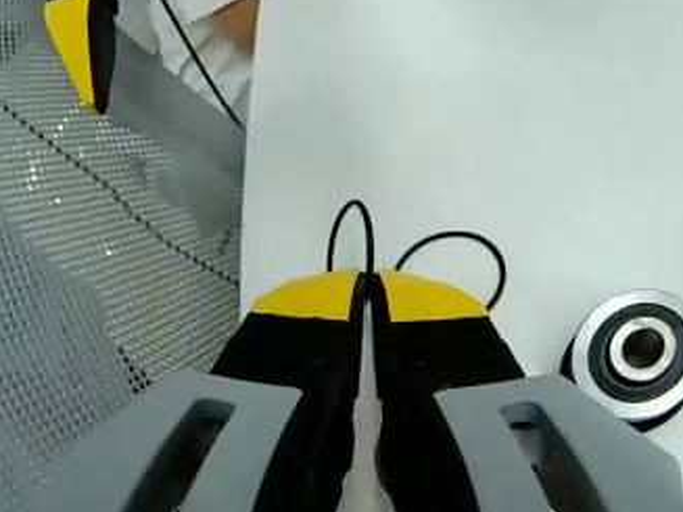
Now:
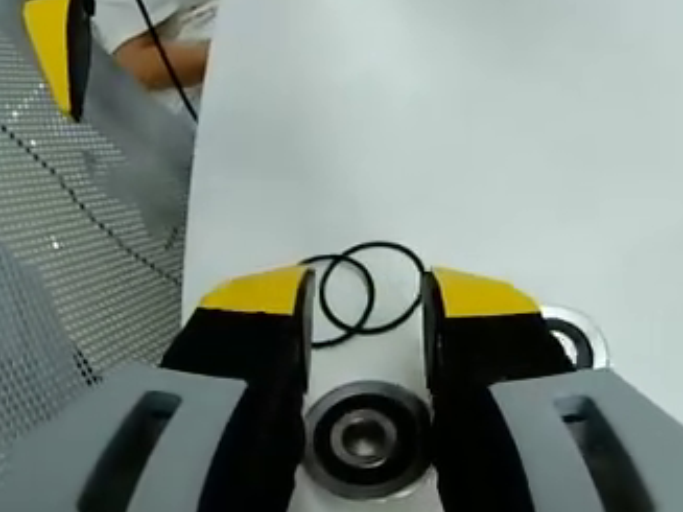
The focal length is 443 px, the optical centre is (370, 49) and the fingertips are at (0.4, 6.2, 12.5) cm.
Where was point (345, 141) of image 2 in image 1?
[401, 127]
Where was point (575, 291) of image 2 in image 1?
[656, 270]
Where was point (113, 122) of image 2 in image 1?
[157, 124]
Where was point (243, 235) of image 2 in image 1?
[301, 232]
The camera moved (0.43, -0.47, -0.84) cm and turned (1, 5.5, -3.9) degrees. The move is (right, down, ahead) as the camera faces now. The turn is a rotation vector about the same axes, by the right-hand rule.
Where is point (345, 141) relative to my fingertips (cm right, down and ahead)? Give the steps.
Match in image 1: (401, 127)
Lens distortion: small
With the camera's turn undone = (401, 127) rotated by (-1, -5.5, 3.9) degrees = (353, 135)
Shift in x = 353 - 345 = 8 px, too small to triangulate
Estimated depth: about 24.1 cm
Right of the camera = (x - centre x) * depth / focal length = (345 - 370) * 24.1 / 443 = -1.4 cm
Down from the camera = (y - centre y) * depth / focal length = (141 - 49) * 24.1 / 443 = 5.0 cm
Offset = (right, down, depth) - fingertips = (-1.4, 5.0, 24.1) - (0.4, 6.2, 12.5) = (-1.8, -1.2, 11.6) cm
Between the fingers? no
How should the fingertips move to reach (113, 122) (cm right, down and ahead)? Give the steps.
Match in image 1: (157, 124)
Lens distortion: too large to triangulate
Estimated depth: about 23.5 cm
Right of the camera: about -15.6 cm
Down from the camera: about 4.4 cm
Offset = (right, down, depth) - fingertips = (-15.6, 4.4, 23.5) - (0.4, 6.2, 12.5) = (-16.0, -1.8, 11.0) cm
Between the fingers? no
